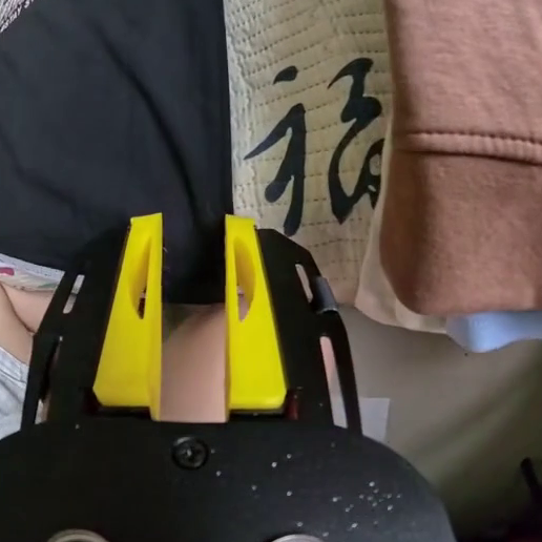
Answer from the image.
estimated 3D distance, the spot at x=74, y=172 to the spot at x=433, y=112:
29.0 cm
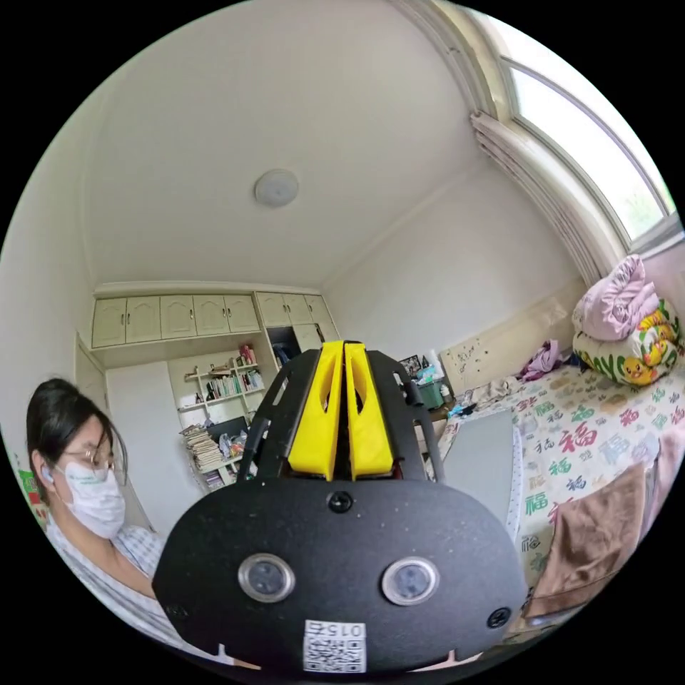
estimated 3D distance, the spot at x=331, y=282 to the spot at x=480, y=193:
297.6 cm
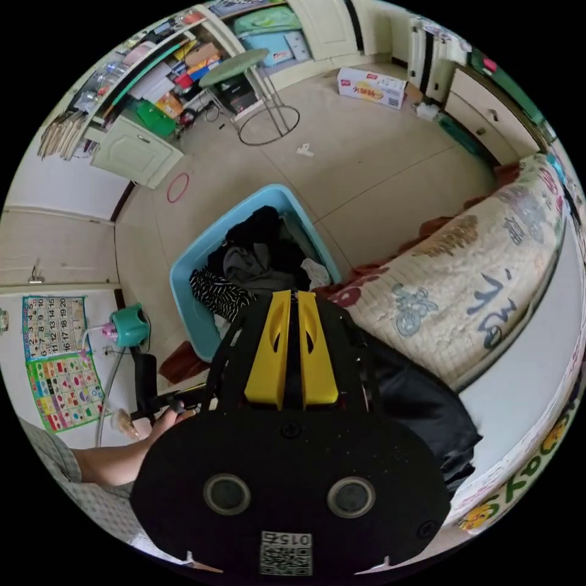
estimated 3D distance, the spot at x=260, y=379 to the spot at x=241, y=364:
1.2 cm
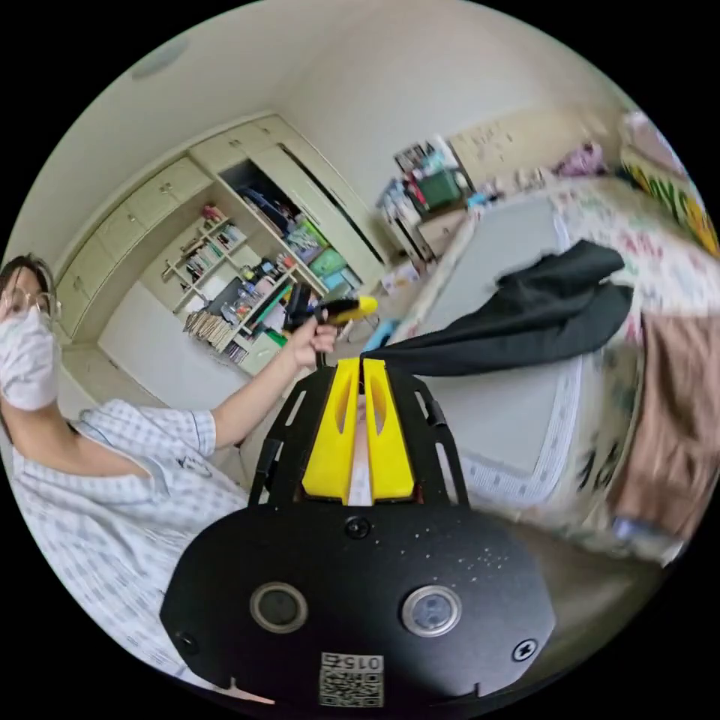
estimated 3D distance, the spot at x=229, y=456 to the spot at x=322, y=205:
351.0 cm
